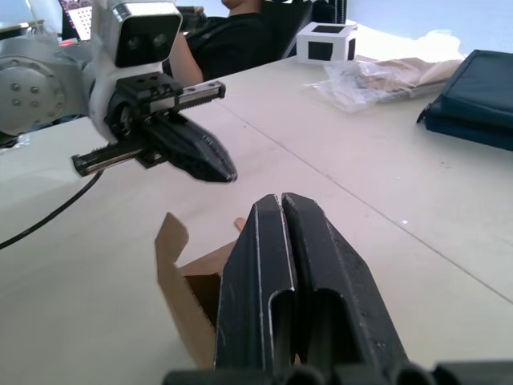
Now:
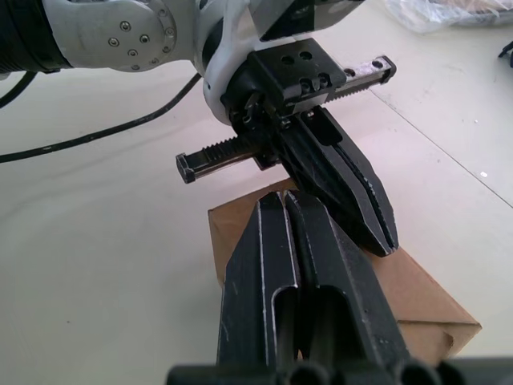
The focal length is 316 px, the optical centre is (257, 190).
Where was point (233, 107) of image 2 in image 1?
moved
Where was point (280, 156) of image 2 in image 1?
moved
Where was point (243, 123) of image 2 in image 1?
moved
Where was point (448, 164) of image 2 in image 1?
[375, 217]
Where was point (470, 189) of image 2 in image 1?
[395, 236]
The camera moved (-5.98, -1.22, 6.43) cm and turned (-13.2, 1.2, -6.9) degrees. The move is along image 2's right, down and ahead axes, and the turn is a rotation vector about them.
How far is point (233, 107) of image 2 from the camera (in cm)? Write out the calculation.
Match in image 1: it moved, so can't triangulate
Depth by eye ≈ 15.1 cm
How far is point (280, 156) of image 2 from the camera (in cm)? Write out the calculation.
Match in image 1: it moved, so can't triangulate
Depth by eye ≈ 14.7 cm
